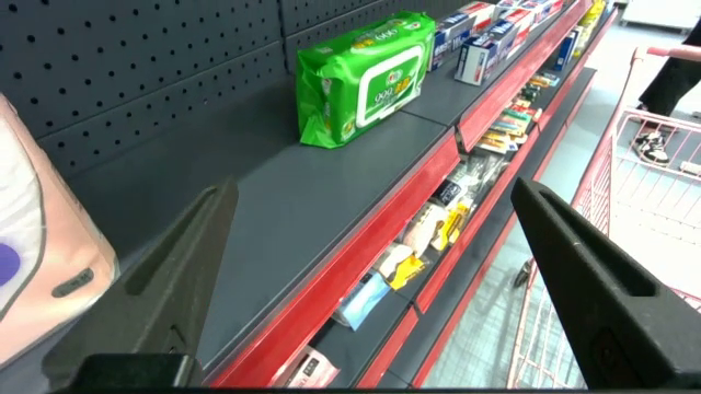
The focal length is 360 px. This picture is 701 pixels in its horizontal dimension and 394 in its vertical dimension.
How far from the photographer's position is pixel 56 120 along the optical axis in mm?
382

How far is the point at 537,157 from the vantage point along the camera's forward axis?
1.587 metres

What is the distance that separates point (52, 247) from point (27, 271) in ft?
0.064

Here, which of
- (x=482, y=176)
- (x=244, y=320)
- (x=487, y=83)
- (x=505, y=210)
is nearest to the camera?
(x=244, y=320)

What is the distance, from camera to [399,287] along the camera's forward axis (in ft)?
2.533

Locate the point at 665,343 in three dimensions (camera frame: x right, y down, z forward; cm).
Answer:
(6.1, 2.7, 7.0)

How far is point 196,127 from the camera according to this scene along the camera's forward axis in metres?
0.483

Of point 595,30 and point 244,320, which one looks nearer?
point 244,320

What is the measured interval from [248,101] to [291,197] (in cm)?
23.3

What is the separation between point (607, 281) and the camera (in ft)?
0.274

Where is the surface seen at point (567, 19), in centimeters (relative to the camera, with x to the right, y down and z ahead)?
(51.5, -43.2, 84.4)

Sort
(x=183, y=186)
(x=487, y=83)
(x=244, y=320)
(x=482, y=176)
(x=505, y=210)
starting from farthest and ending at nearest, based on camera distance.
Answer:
(x=505, y=210)
(x=482, y=176)
(x=487, y=83)
(x=183, y=186)
(x=244, y=320)

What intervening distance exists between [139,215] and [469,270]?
42.85 inches

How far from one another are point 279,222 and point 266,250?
0.034 metres

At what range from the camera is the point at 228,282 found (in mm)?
301

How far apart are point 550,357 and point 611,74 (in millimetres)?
2098

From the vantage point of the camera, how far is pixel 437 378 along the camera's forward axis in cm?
111.0

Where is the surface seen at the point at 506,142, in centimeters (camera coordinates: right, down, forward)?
(48.9, -18.7, 111.8)

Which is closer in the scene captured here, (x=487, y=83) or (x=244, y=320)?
(x=244, y=320)

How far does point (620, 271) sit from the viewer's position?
89 mm

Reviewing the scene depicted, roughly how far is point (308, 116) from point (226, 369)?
277 mm

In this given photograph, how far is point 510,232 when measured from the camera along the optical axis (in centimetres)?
148.8

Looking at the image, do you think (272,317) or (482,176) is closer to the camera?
(272,317)
